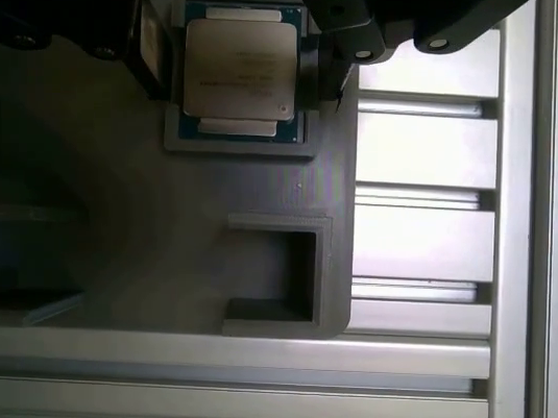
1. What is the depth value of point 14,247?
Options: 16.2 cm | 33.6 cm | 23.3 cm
16.2 cm
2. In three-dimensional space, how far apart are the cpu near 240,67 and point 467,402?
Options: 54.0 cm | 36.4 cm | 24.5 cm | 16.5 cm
16.5 cm
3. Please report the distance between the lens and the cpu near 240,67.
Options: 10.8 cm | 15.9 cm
15.9 cm
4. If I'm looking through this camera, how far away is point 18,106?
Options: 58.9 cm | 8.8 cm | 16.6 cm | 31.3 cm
16.6 cm
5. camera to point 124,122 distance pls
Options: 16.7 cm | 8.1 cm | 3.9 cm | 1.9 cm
16.7 cm
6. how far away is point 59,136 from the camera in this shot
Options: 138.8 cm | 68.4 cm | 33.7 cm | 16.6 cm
16.6 cm
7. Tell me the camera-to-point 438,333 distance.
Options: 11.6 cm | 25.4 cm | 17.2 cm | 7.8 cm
17.2 cm
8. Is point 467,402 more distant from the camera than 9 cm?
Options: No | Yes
Yes
